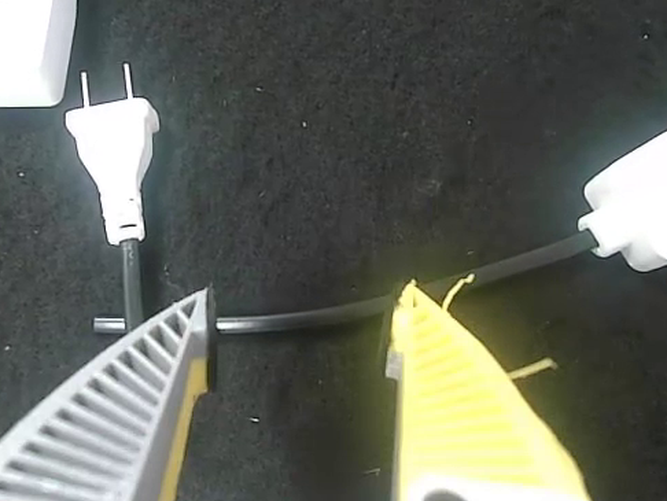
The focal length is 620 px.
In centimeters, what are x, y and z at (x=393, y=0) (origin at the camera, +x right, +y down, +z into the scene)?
(1.9, -8.1, 20.3)

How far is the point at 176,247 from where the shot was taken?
0.175 metres

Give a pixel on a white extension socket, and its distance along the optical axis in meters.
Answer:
(663,203), 0.163 meters

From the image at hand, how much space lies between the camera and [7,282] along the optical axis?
17.1 cm

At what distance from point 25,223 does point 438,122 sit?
0.126m

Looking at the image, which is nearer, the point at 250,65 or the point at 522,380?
the point at 522,380

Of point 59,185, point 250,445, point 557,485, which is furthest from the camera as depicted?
point 59,185

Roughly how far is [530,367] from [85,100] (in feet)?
0.492

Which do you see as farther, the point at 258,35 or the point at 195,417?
the point at 258,35

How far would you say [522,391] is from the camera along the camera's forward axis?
166mm

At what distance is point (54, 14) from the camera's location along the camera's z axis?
18.0 centimetres

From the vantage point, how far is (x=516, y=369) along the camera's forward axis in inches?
6.61

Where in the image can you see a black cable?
(497,268)

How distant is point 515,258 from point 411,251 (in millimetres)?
28

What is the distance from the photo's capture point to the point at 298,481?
15.8 centimetres

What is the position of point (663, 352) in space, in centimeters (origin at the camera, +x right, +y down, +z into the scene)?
(8.4, 2.6, 17.0)

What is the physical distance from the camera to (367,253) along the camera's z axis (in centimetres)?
17.7

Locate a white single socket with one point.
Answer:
(8, 18)

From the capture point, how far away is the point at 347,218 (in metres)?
0.180

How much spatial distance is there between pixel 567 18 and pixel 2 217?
184 mm
